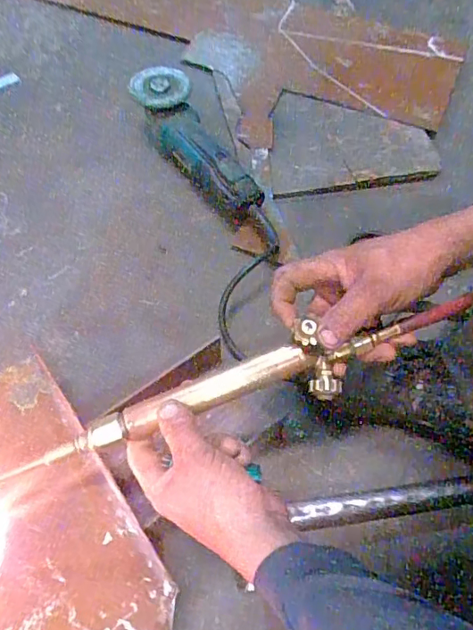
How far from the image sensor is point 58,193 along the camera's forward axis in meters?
0.791

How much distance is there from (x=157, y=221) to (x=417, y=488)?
1.632 feet

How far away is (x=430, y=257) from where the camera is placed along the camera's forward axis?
0.382 m

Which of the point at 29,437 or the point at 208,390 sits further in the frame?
the point at 29,437

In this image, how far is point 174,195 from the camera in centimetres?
74.7

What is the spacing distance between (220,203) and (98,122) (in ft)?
0.862

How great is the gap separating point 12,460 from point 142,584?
6.95 inches

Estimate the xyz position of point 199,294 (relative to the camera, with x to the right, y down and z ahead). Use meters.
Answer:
(-0.053, -0.030, 0.709)

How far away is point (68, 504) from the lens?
0.477 meters

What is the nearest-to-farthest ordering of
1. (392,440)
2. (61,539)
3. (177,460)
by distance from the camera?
1. (177,460)
2. (61,539)
3. (392,440)

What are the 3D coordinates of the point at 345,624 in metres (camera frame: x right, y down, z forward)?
(0.063, 0.178, 0.287)

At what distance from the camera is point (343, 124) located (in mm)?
825

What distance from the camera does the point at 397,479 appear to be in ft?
1.847

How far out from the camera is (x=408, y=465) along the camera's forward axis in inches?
22.07

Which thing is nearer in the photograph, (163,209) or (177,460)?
(177,460)

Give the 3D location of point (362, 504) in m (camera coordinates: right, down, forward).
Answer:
(0.136, 0.204, 0.535)

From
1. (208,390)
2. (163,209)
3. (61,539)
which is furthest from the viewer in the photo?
(163,209)

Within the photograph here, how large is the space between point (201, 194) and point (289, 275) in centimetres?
36.8

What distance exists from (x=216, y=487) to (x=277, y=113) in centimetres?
67.7

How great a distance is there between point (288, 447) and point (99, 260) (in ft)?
1.250

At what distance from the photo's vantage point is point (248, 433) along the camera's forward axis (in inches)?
23.19

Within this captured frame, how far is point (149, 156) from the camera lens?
0.787 m
